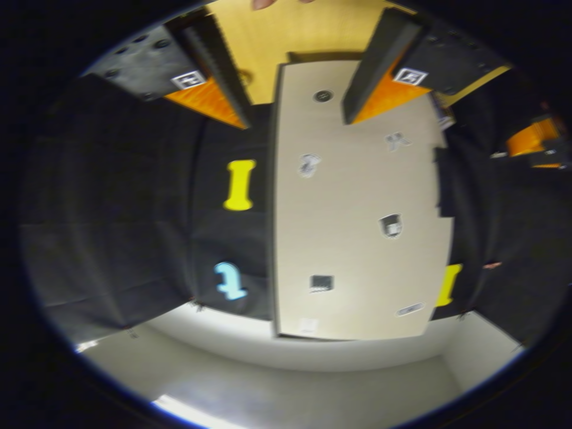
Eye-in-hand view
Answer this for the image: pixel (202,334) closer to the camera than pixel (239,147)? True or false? False
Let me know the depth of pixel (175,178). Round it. Around 84 centimeters.
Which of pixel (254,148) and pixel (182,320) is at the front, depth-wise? The nearer one is pixel (254,148).
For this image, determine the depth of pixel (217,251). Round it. Around 98 centimeters.
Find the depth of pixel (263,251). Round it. I'd say 93 centimeters.
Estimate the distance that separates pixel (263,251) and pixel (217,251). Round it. Close to 27 centimeters.
